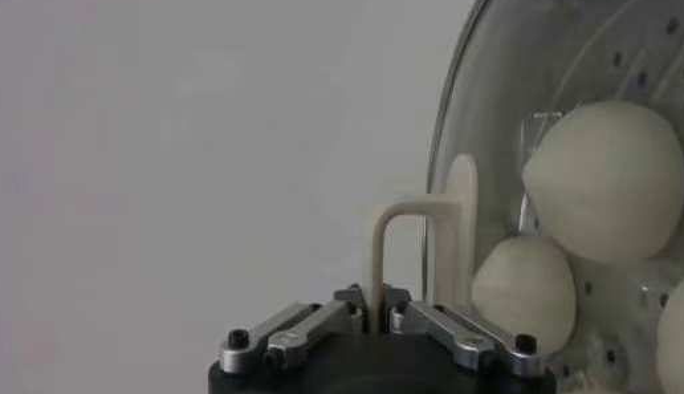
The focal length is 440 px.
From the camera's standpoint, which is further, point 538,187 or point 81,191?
point 81,191

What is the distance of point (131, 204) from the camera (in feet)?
1.650

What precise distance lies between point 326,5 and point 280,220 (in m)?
0.251

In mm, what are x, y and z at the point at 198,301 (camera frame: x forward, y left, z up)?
(504, 164, -119)

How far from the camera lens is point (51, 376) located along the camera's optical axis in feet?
1.654

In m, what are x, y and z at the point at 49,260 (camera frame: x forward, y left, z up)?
(0.502, 0.333, -0.072)

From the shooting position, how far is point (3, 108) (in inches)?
19.27

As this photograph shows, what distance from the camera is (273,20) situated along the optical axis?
49.7 cm

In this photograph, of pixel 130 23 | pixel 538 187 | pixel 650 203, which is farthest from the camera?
pixel 130 23

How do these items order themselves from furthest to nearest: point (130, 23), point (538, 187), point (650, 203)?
point (130, 23)
point (538, 187)
point (650, 203)

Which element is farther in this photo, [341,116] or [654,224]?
[341,116]

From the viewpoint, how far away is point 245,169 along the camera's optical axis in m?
0.503

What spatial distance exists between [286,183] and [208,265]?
13.0cm

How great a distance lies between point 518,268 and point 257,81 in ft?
1.170

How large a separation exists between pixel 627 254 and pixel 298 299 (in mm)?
363

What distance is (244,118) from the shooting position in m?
0.502

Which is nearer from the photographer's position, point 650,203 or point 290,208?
point 650,203

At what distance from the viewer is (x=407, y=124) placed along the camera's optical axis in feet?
1.660

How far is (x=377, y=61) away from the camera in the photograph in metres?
0.503

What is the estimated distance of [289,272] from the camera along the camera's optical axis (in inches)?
19.89

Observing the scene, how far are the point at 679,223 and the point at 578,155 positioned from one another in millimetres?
53

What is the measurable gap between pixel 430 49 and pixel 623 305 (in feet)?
1.181

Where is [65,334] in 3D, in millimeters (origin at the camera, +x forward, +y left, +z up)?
(504, 315, -157)
